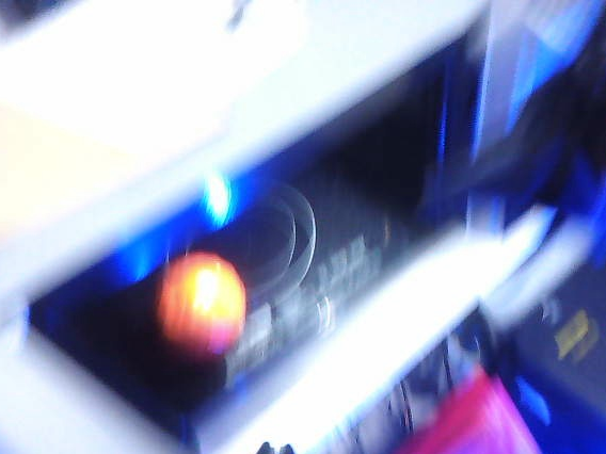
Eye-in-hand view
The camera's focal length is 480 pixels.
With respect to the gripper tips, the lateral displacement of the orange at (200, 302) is 3.6 in to the left.
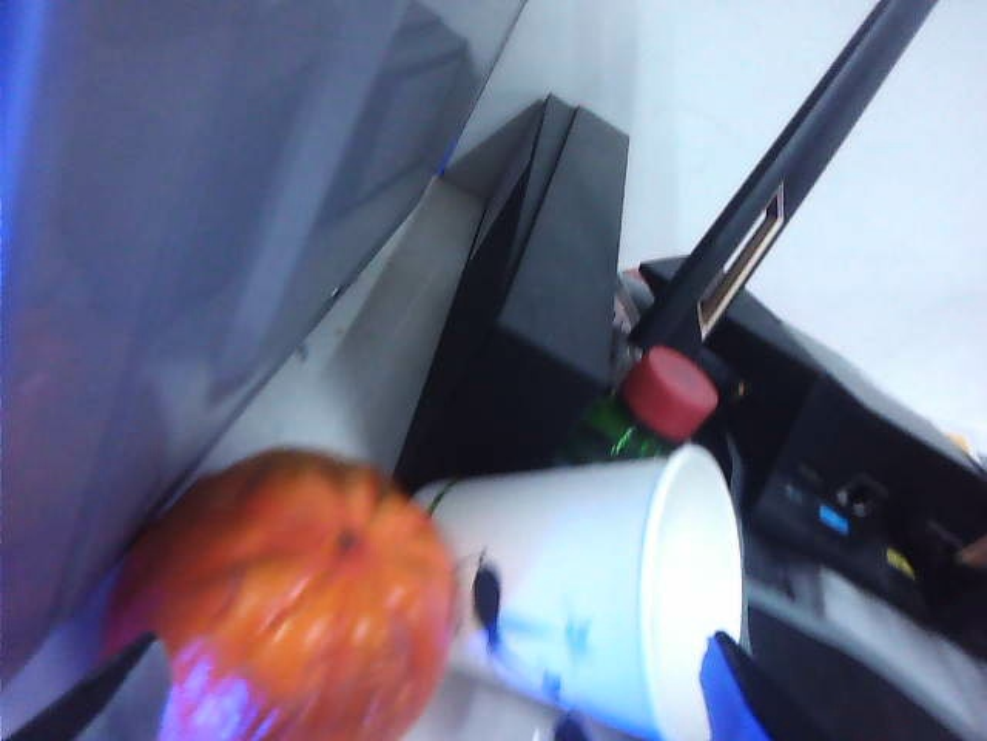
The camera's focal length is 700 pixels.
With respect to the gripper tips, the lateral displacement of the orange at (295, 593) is 1.2 in to the left.
